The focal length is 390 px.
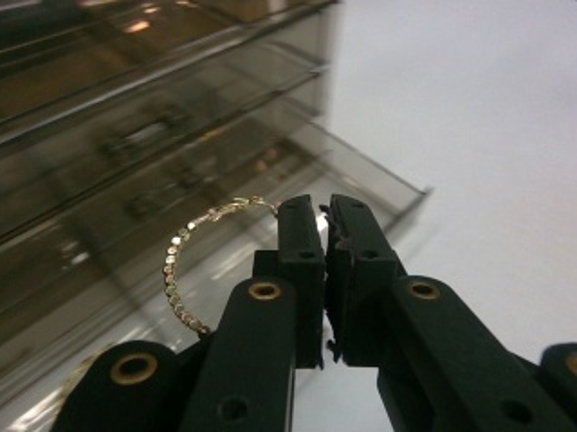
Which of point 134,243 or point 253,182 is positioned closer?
point 134,243

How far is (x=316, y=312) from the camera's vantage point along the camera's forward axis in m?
0.078

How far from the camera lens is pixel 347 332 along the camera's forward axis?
0.262ft

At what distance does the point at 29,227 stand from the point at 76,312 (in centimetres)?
6.7

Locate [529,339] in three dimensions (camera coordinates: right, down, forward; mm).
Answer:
(118, 61, 192)

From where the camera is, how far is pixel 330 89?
1.081 feet

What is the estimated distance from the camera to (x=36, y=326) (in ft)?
0.607

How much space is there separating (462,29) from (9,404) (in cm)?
47.6

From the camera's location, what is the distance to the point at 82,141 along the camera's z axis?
0.137 metres

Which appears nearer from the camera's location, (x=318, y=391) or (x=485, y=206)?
(x=318, y=391)

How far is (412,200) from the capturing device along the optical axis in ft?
0.813

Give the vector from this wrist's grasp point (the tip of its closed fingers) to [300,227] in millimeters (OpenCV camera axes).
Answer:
(-5, -5, -24)

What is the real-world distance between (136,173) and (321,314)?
11.4 centimetres

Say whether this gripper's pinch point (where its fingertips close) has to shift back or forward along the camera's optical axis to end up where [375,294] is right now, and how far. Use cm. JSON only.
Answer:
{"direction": "back", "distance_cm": 3.7}

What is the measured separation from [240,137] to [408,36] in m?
0.283

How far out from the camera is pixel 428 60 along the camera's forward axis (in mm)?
366

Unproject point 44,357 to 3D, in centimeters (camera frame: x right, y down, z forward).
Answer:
(-11.2, 6.5, 17.6)

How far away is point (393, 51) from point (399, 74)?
4.4 cm

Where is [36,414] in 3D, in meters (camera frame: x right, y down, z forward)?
(-0.105, 0.084, 0.161)

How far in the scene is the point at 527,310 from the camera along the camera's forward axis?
0.662 feet

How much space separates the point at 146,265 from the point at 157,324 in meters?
0.034

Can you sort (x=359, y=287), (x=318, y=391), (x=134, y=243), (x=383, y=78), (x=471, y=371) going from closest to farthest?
(x=471, y=371) → (x=359, y=287) → (x=318, y=391) → (x=134, y=243) → (x=383, y=78)

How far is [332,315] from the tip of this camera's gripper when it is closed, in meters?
0.032

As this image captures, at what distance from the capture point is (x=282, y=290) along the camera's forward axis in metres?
0.068

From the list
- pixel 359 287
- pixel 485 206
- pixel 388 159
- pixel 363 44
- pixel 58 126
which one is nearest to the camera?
pixel 359 287

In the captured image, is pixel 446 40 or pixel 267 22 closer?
pixel 267 22

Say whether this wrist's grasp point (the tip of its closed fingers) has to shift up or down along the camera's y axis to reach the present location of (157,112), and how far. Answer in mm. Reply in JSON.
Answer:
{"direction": "up", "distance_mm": 48}
